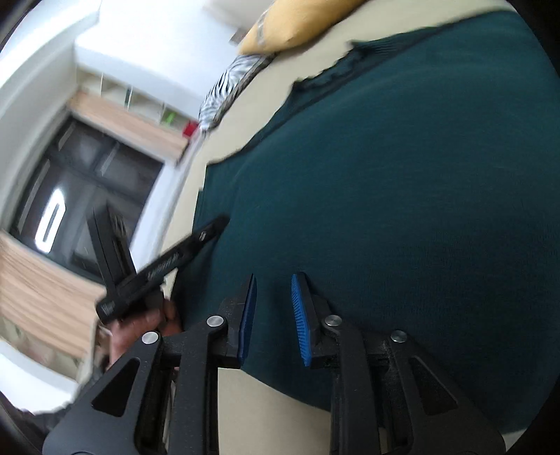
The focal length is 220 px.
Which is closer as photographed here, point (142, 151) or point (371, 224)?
point (371, 224)

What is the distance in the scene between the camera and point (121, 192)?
2152 mm

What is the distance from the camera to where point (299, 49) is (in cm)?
40.9

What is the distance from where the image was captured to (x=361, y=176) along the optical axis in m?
0.139

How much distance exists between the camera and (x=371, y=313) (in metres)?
0.103

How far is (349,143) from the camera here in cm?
15.5

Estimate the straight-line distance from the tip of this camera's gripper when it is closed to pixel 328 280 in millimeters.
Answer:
34

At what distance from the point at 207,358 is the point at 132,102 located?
114.17 inches

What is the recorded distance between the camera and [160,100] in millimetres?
1740

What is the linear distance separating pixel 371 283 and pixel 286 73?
451 millimetres

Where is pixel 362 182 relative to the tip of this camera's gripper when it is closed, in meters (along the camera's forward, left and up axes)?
(0.007, -0.060, 0.066)

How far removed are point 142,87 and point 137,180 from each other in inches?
45.27

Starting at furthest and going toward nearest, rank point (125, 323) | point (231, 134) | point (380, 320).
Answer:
point (231, 134) → point (125, 323) → point (380, 320)

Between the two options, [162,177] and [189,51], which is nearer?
[189,51]

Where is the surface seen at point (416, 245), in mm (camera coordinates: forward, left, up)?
(95, -76, -11)

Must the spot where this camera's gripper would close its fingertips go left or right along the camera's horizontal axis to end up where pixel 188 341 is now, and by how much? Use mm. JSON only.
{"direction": "left", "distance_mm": 34}

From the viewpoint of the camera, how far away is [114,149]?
208.4 cm

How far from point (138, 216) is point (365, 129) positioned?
270.6 cm

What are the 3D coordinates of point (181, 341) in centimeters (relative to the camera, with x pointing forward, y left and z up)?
(7.4, 3.7, -4.8)

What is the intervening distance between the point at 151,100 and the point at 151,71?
59.1 cm

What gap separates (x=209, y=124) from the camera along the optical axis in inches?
27.38

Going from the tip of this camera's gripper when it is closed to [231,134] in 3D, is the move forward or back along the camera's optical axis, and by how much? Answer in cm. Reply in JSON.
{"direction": "forward", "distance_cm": 36.1}

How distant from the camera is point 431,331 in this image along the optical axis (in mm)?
73

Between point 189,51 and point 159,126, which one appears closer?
point 189,51

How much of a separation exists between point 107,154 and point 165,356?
2.996 metres

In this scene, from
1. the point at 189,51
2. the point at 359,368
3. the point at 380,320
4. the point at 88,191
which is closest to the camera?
the point at 359,368

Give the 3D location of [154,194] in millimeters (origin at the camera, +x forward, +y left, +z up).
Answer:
(2270, 1402, 373)
